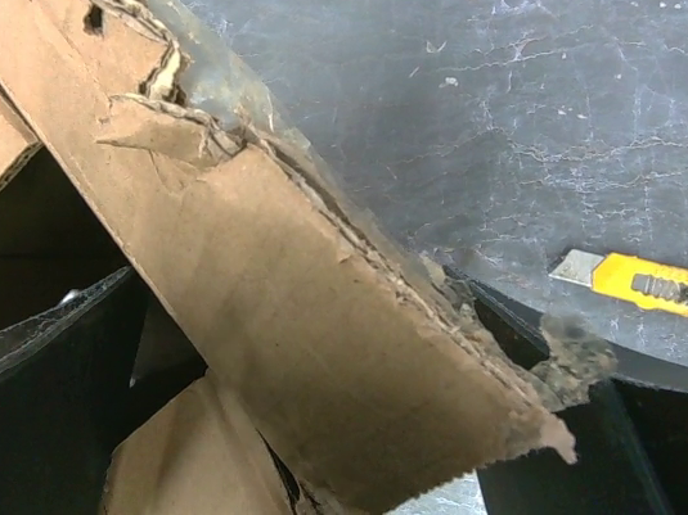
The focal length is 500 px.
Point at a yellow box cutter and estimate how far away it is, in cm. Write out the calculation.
Position in the image: (650, 284)
Opposite edges: (629, 301), (639, 259)
Span in the image = √((639 - 629)² + (301 - 259)²) = 43 px
True span ≈ 2.3 cm
Distance from the camera = focal length × true span / span in the image = 500 × 2.3 / 43 = 26.7 cm
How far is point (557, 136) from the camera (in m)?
0.283
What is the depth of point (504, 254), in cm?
28.6
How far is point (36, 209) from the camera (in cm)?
16.4
